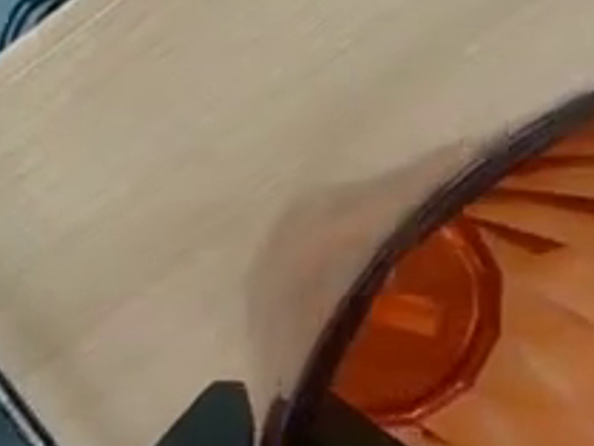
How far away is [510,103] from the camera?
251 mm

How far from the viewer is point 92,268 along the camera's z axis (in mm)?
235

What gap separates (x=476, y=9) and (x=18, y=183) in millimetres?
127

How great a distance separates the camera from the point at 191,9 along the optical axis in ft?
0.775

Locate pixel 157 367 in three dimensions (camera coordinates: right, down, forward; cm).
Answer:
(-3.7, 3.8, 23.9)

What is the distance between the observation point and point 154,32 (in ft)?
0.772

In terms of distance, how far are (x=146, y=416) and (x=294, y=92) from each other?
9.3 centimetres

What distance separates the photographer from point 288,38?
240mm

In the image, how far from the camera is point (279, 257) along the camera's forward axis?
243 mm

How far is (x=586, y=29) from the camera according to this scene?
254 mm

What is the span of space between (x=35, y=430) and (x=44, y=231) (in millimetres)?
51

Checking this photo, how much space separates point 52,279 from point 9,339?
1.9 cm

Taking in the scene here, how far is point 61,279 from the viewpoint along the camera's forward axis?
23.4cm

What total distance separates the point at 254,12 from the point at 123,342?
0.300 feet

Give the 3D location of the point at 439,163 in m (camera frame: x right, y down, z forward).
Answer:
(0.036, -0.015, 0.247)

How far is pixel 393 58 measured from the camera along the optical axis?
0.803 ft

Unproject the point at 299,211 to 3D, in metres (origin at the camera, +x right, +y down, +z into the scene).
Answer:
(0.000, -0.003, 0.243)
